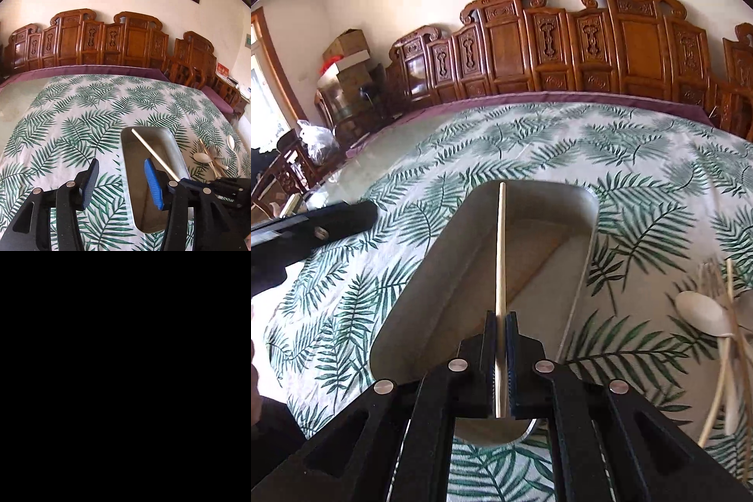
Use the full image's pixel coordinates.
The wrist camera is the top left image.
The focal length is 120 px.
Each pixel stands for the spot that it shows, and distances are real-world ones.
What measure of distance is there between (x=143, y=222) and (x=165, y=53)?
4.675ft

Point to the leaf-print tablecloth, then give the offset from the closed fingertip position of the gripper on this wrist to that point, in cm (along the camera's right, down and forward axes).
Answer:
(76, 119), offset (-13.8, -5.8, 19.5)

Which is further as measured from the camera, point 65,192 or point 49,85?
point 49,85

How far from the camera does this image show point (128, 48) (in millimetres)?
1053

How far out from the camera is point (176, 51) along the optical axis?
3.596 feet

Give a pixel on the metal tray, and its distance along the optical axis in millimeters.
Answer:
[178, 150], 231 millimeters

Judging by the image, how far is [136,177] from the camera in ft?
0.751

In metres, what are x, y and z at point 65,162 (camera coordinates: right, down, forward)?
(-0.131, 0.080, 0.228)

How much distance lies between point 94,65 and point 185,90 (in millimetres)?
862

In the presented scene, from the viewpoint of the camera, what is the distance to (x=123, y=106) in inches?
15.65

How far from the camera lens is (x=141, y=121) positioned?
0.358 meters

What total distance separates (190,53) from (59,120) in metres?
1.536

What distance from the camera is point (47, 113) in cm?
32.9

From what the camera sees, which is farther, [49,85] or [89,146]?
[49,85]

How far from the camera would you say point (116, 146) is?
0.282 metres

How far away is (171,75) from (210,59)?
0.851 meters

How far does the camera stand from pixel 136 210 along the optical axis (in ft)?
0.582

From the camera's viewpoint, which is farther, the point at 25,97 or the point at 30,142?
the point at 25,97

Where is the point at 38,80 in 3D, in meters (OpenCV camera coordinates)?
(-0.485, -0.260, 0.502)
